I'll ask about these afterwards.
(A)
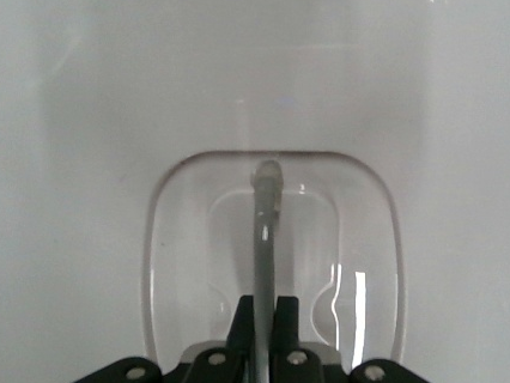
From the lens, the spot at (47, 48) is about 16.4 centimeters away.
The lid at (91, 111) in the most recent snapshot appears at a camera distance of 16.9 centimeters.
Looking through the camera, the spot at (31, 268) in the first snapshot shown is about 18.6 centimeters away.
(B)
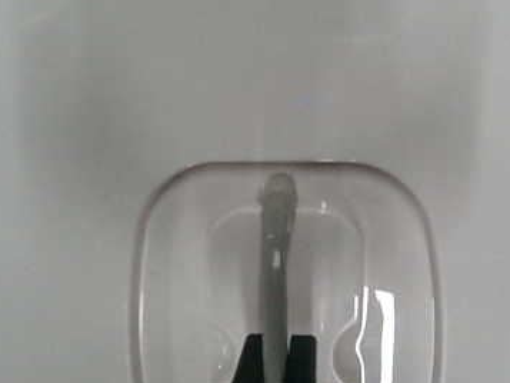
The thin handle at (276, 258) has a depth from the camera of 15.8 centimeters.
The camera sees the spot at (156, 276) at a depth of 17.8 centimeters.
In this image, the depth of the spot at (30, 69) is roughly 16.7 centimeters.
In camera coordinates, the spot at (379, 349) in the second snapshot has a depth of 17.0 centimeters.
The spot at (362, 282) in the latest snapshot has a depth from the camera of 16.6 centimeters.
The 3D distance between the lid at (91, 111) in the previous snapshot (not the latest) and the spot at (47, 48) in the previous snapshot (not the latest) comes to 2.6 centimeters.
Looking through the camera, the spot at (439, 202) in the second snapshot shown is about 15.7 centimeters away.
